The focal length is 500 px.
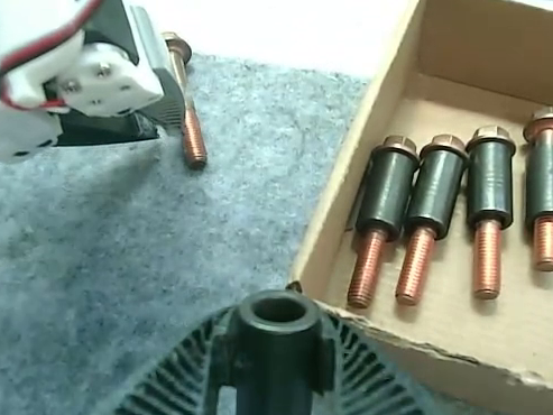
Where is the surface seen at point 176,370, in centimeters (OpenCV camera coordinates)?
(-1.9, 3.2, 9.9)

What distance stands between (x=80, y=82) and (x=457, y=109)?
17.1 centimetres

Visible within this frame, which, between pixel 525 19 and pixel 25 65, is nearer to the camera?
pixel 25 65

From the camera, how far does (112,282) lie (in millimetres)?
202

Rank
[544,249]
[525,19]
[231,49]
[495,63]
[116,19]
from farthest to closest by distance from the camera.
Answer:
[231,49] → [495,63] → [525,19] → [544,249] → [116,19]

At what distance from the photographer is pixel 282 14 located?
28.3 cm

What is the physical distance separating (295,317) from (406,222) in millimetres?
90

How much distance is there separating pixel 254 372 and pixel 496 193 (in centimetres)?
13.0

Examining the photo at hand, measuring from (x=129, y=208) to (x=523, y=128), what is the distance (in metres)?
0.182

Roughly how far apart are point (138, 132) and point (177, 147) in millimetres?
21

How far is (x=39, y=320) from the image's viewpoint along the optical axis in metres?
0.196

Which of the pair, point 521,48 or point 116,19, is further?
point 521,48

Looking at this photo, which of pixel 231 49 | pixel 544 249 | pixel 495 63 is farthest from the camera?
pixel 231 49

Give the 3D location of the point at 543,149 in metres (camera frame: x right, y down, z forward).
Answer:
(0.112, -0.024, 0.208)

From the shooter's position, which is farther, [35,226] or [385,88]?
[35,226]

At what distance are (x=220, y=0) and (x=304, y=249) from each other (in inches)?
7.65

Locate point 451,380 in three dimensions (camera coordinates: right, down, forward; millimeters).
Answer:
(54, 54, 153)

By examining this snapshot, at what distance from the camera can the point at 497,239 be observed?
0.192 meters

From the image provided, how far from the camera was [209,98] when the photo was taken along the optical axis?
252mm

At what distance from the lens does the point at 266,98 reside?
0.822 feet

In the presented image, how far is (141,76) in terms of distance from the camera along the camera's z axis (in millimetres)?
154

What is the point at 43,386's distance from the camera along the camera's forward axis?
18.2 cm

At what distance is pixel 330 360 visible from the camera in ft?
0.357
